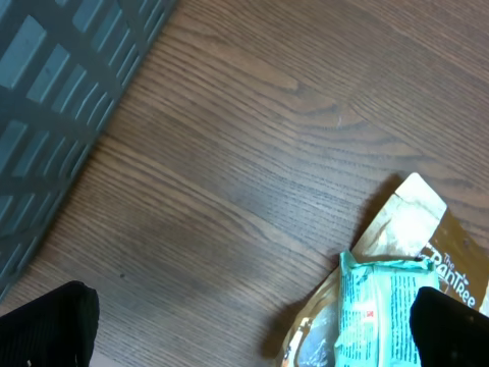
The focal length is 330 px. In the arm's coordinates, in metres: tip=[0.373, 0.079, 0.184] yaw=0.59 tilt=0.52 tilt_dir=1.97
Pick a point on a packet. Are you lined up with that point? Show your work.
Packet: pixel (415, 229)
Spot straight below the gripper: (227, 234)
Gap right in the picture ≈ 0.150 m
Gap up in the picture ≈ 0.007 m
Picture right, in the arm's axes = (cos(yaw), sin(yaw)) = (cos(0.59), sin(0.59)) = (0.831, 0.556)
Picture up, in the arm's axes = (-sin(yaw), cos(yaw)) = (-0.556, 0.831)
Move = gap right × picture right + gap up × picture up = 0.150 × (0.831, 0.556) + 0.007 × (-0.556, 0.831) = (0.121, 0.089) m
New position = tip + move = (0.373, 0.079) + (0.121, 0.089) = (0.494, 0.168) m
Length of the move = √(0.121² + 0.089²) = 0.150 m
Lined up (within 0.02 m)? 0.150 ≥ 0.02, so no
